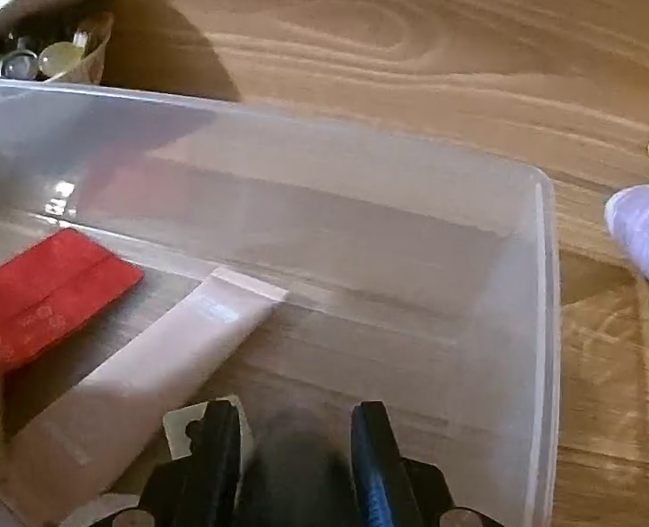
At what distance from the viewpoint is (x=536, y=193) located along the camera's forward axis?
15.2 cm

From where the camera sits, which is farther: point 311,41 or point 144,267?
point 311,41

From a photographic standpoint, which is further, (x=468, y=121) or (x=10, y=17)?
(x=468, y=121)

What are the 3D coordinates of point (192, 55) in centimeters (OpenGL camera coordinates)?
(-7.2, 11.6, -28.5)

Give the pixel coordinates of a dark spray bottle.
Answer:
(292,523)

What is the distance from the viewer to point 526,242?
149 mm

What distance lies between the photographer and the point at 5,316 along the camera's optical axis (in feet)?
0.579

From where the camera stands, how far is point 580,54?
22.7 centimetres

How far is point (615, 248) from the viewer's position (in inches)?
9.58

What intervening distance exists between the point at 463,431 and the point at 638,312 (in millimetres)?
109

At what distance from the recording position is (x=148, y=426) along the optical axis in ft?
0.521

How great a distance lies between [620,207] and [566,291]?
5.2 cm

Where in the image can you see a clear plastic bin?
(545, 318)

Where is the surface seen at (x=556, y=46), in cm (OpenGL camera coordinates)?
(10.9, 10.2, -22.8)

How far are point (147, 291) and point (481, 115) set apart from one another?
0.182m

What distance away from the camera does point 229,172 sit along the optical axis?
18.5 cm

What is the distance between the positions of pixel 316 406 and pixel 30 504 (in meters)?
0.098

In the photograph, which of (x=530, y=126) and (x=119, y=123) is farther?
(x=530, y=126)

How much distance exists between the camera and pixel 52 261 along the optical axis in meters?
0.205
